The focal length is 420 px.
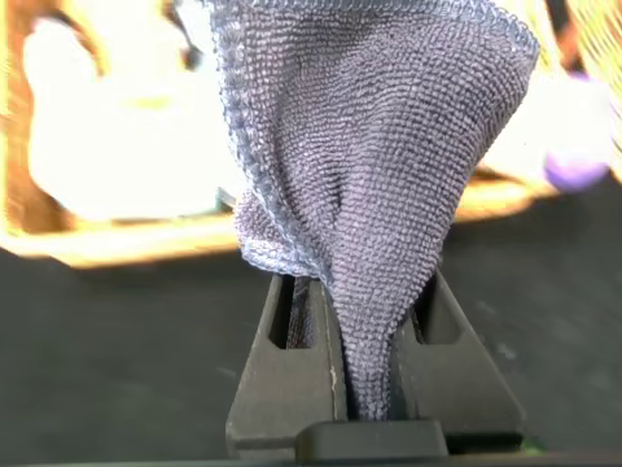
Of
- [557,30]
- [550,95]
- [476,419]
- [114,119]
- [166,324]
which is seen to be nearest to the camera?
[476,419]

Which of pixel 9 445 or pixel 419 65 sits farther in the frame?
pixel 9 445

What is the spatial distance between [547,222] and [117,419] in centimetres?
37.2

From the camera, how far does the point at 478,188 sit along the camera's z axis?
0.292m

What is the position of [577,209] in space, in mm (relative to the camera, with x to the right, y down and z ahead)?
(223, -20, 348)

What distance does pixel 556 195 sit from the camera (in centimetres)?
35.1

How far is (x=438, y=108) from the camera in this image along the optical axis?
0.089 m

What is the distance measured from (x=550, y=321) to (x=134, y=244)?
1.054 feet

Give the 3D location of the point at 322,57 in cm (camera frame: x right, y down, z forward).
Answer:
(0.3, -3.9, 9.4)

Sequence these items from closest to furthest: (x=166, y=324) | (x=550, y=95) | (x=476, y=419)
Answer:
(x=476, y=419) → (x=550, y=95) → (x=166, y=324)

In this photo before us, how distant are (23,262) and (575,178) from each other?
40.5 centimetres

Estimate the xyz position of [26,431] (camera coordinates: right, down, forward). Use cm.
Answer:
(-21.0, 14.6, 30.6)

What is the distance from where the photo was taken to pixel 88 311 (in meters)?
0.327

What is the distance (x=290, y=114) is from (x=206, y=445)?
28.7cm

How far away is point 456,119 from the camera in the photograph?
9.0 centimetres

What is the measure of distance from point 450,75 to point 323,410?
72 millimetres

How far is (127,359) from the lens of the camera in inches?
12.56

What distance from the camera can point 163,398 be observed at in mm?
313

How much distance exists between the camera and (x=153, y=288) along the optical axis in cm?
33.2

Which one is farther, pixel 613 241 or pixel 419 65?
pixel 613 241

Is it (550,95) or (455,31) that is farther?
(550,95)

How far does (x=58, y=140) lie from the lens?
0.288m

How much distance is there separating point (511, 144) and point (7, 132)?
1.106 feet
